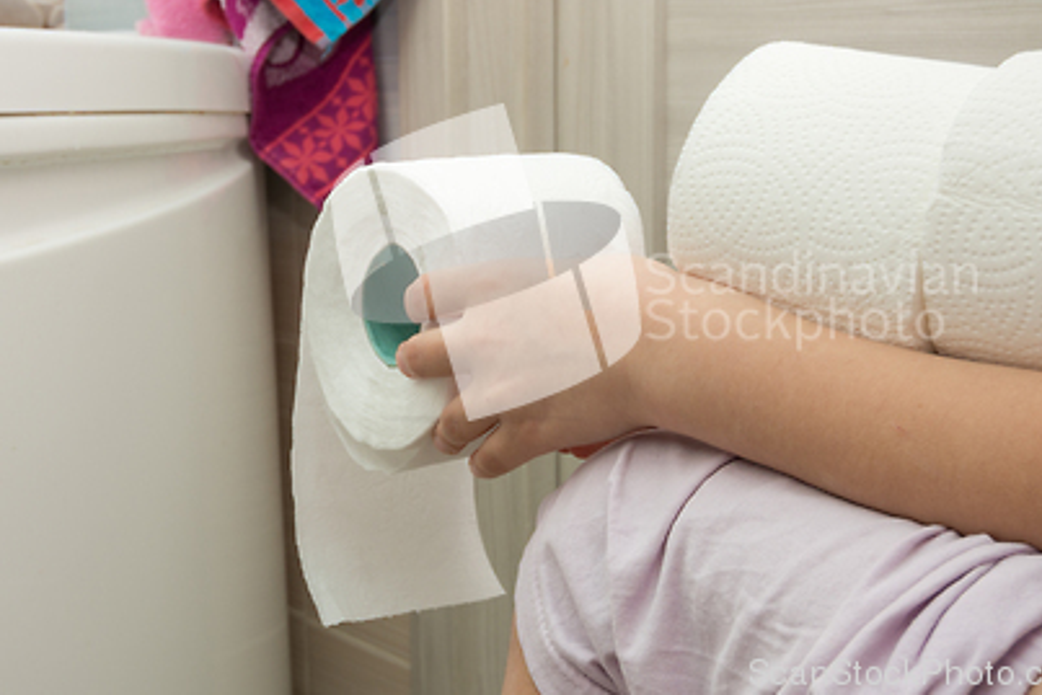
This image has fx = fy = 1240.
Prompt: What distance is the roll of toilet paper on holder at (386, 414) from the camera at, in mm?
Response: approx. 383 mm

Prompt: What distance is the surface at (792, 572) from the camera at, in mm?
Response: approx. 294 mm

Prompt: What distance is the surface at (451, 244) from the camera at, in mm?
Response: approx. 362 mm

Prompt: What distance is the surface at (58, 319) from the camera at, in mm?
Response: approx. 434 mm

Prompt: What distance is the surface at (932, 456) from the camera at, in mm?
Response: approx. 292 mm

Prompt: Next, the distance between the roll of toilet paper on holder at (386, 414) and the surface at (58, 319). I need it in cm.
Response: approx. 13.8 cm

